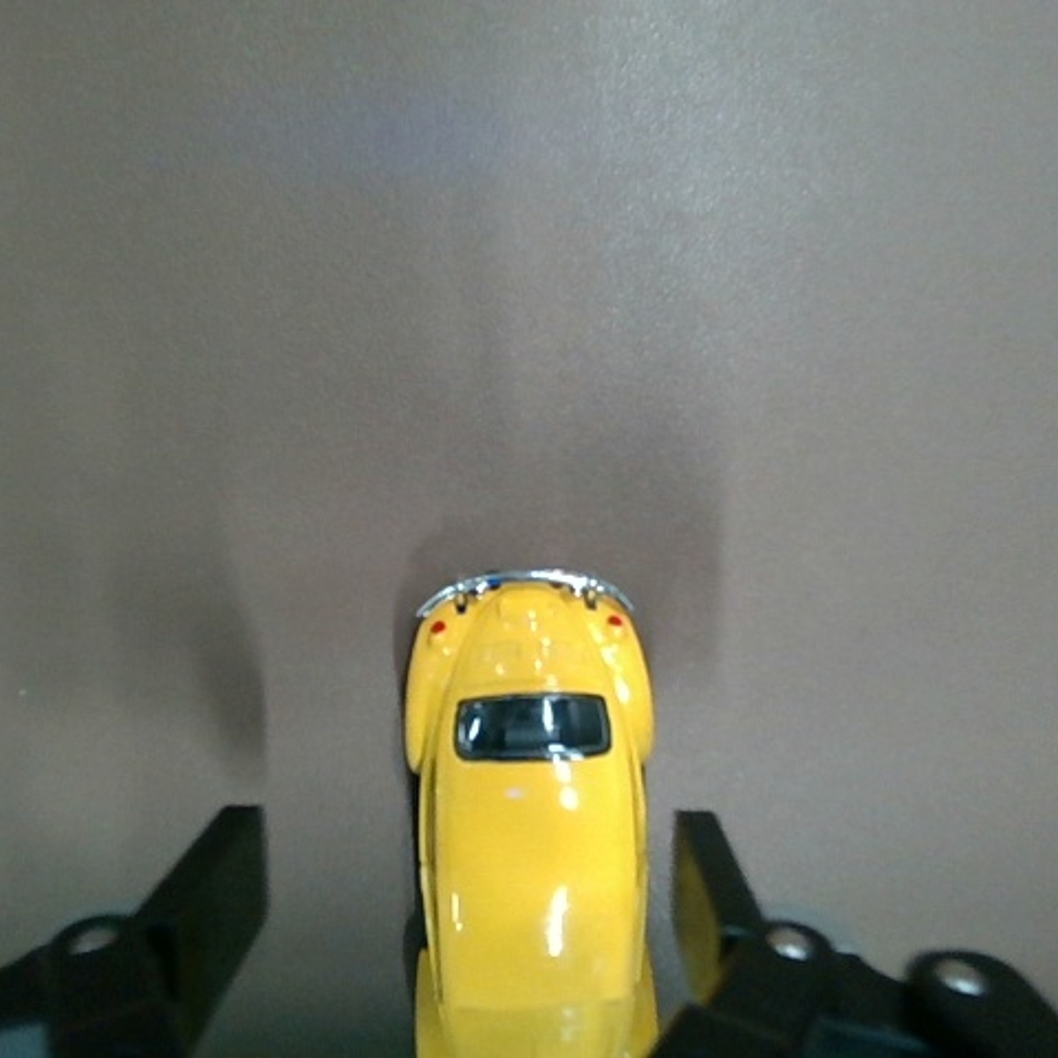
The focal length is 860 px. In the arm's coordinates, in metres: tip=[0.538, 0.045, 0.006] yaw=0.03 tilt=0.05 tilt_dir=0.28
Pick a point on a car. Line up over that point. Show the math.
Car: pixel (532, 838)
Going straight down, the gripper lands at: (475, 842)
Error right in the picture: about 0.010 m
Error up in the picture: about 0.010 m
Picture right, in the arm's axes = (cos(yaw), sin(yaw)) = (cos(0.03), sin(0.03)) = (1.000, 0.030)
Picture up, in the arm's axes = (-sin(yaw), cos(yaw)) = (-0.030, 1.000)
Move = error right * picture right + error up * picture up = 0.010 * (1.000, 0.030) + 0.010 * (-0.030, 1.000) = (0.010, 0.010) m
New position = tip + move = (0.538, 0.045) + (0.010, 0.010) = (0.548, 0.055) m
Distance to move = sqrt(0.010^2 + 0.010^2) = 0.014 m
Lined up to begin with (within 0.02 m)? 0.014 < 0.02, so yes
